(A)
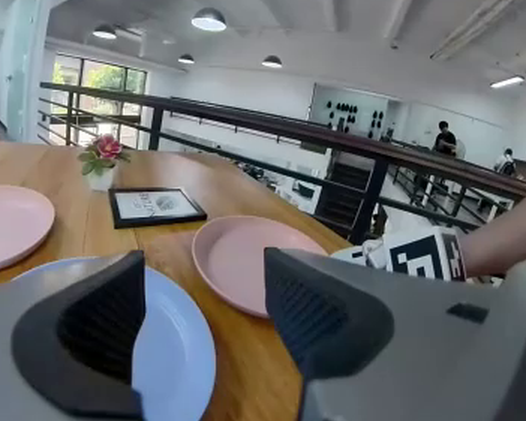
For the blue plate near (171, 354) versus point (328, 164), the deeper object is point (328, 164).
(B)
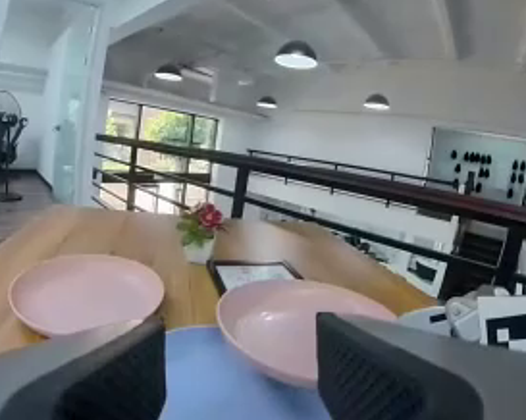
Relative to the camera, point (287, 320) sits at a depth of 40 centimetres.
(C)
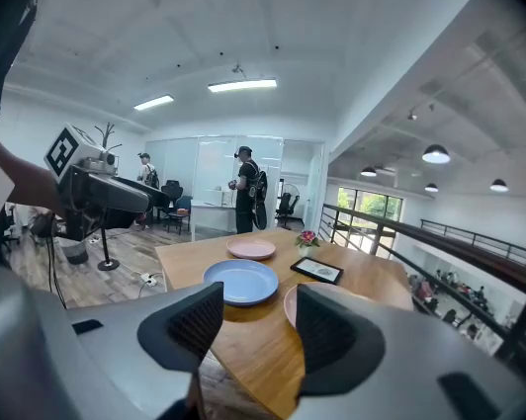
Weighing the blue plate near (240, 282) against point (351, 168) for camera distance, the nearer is the blue plate near (240, 282).
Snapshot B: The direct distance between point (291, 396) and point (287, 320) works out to 10 centimetres.
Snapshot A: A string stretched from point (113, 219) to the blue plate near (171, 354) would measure 29 centimetres.
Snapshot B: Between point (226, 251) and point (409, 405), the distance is 71 centimetres.
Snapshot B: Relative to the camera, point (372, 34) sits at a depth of 425 centimetres.
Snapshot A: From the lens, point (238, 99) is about 562 centimetres away.
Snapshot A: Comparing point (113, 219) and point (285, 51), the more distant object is point (285, 51).
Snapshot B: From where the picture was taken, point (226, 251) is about 75 centimetres away.
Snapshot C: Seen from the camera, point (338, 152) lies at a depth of 279 centimetres.
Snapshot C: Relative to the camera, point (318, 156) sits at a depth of 321 centimetres.
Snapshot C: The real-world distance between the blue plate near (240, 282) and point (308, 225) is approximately 326 centimetres.
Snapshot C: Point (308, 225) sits 351 centimetres from the camera.
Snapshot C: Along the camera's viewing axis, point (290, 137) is 305 centimetres out.
